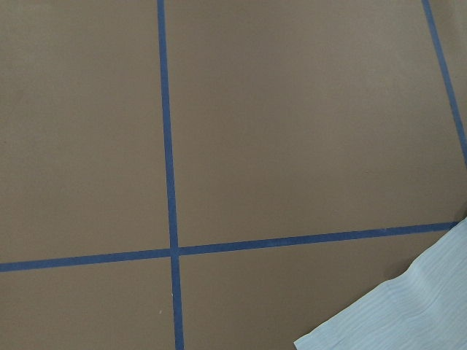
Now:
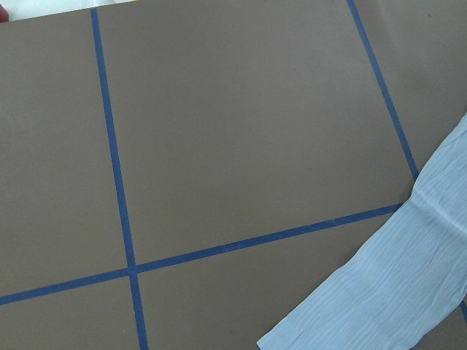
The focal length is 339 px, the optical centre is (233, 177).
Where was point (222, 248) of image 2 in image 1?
[268, 242]
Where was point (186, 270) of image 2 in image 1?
[228, 260]
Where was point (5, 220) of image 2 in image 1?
[52, 184]
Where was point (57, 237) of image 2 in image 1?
[102, 208]
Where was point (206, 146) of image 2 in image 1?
[261, 136]
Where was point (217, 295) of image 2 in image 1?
[257, 290]
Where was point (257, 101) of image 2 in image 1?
[319, 96]
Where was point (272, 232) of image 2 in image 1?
[321, 233]
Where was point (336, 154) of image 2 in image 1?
[396, 161]
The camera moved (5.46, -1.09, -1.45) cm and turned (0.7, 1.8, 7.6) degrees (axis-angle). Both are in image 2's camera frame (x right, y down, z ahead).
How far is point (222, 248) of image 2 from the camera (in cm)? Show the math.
Match in image 1: (268, 242)
Lens distortion: small
Corrected for the turn = (268, 242) rotated by (-0.7, -1.8, -7.6) degrees = (266, 242)
Disparity in x = 266 - 222 = 44 px
Pixels from centre = 266 - 233 = 33 px
Depth = (focal length * move right - pixels from centre * move ahead) / disparity = (339 * 5.46 - 33 * (-1.45)) / 44 = (1850.94 - (-47.85)) / 44 = 1898.79 / 44 = 43.2 cm
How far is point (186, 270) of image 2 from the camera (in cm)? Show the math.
Match in image 1: (228, 260)
Lens distortion: small
Corrected for the turn = (228, 260) rotated by (-0.7, -1.8, -7.6) degrees = (229, 265)
Disparity in x = 229 - 186 = 43 px
Pixels from centre = 229 - 233 = -4 px
Depth = (focal length * move right - pixels from centre * move ahead) / disparity = (339 * 5.46 - (-4) * (-1.45)) / 43 = (1850.94 - 5.8) / 43 = 1845.14 / 43 = 42.9 cm
